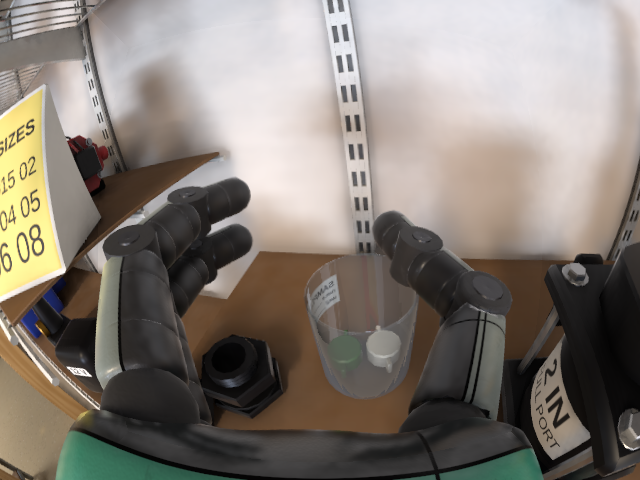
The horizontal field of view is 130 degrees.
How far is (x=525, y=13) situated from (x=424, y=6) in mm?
108

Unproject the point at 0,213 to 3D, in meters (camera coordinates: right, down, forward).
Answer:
(-0.258, -0.021, 0.122)

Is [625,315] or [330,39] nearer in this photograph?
[625,315]

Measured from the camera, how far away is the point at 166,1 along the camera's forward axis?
235 mm

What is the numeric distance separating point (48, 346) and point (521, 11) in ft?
3.334

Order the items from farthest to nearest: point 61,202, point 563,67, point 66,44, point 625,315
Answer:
point 66,44 > point 563,67 > point 61,202 > point 625,315

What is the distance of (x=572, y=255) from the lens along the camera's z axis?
289mm

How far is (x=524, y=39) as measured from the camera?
17.9 centimetres

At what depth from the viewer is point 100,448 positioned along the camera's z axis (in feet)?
0.068

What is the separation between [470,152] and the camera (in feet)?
0.882

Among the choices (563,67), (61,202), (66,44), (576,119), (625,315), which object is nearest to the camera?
(625,315)

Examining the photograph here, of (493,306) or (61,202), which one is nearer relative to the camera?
(493,306)

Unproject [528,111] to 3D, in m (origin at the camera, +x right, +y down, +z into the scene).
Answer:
(0.220, -0.136, 0.221)

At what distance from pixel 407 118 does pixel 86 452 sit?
1.043 ft

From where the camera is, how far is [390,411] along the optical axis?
0.191 metres

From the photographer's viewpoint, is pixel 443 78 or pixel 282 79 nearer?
pixel 443 78

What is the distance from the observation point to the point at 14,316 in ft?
0.347

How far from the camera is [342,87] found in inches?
10.29

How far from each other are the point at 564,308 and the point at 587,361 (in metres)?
0.031

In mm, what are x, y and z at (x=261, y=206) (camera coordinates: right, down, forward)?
(-81, -47, 386)

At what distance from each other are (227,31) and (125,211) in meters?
0.230

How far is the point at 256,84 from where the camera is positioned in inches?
11.31

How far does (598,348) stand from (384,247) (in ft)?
0.351
